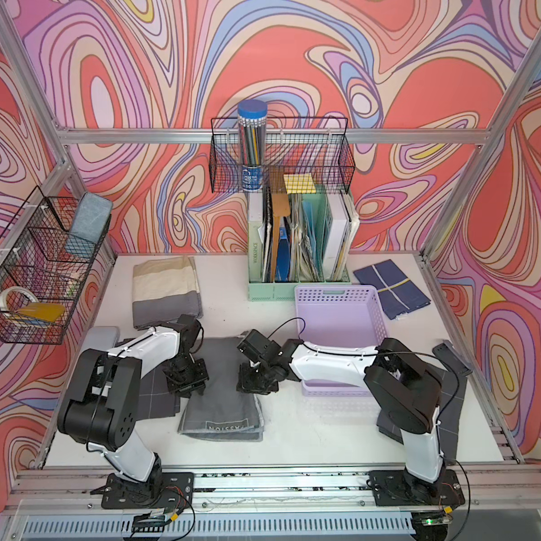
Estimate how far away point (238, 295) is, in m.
1.109
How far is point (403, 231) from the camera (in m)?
1.198
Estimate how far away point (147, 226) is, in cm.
117.1
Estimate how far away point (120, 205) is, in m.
1.104
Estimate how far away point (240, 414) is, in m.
0.849
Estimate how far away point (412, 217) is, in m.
1.160
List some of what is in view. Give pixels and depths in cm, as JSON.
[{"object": "yellow card in basket", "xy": [35, 309], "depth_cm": 68.4}, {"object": "clear tape roll", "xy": [34, 297], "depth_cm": 74.7}, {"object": "grey blue sponge", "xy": [93, 212], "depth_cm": 82.5}, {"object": "books and folders in organizer", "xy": [312, 238], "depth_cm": 93.8}]
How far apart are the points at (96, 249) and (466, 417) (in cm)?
102.2
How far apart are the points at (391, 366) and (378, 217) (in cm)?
74.3
